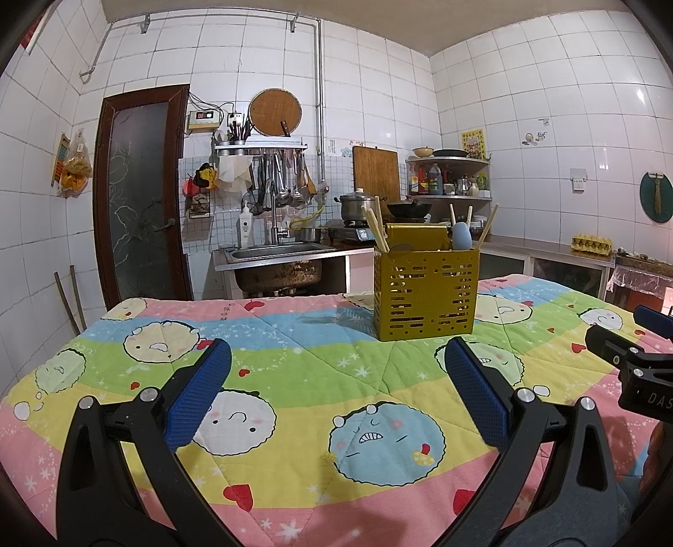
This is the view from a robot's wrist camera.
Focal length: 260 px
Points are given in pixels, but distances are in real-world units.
What distance is there between point (246, 411) and point (356, 181)? No need to be exact. 6 ft
What distance is there between point (358, 234) and point (359, 477)? No need to be exact. 4 ft
What distance is there between point (223, 411) and point (213, 219)? No need to be exact. 5 ft
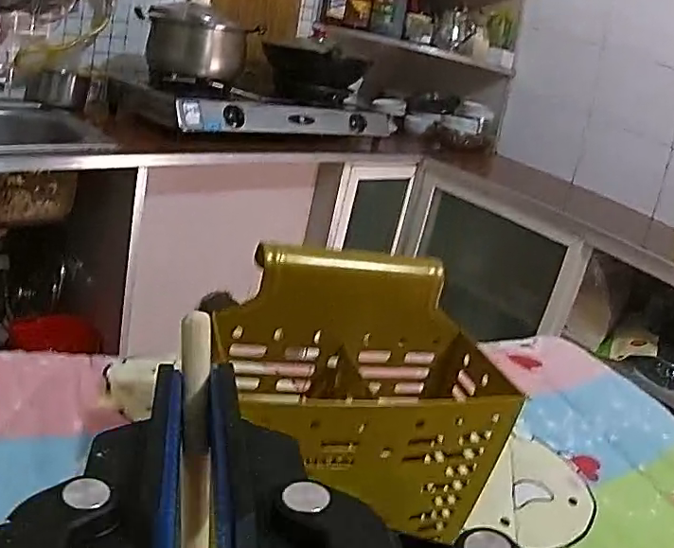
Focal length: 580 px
What distance is there between point (614, 150) and point (7, 310)? No need to be exact. 6 ft
What distance is there between point (621, 264) and point (274, 224)? No need to be exact. 3 ft
What distance is there between point (631, 100) and point (227, 520)? No need to be exact. 7 ft
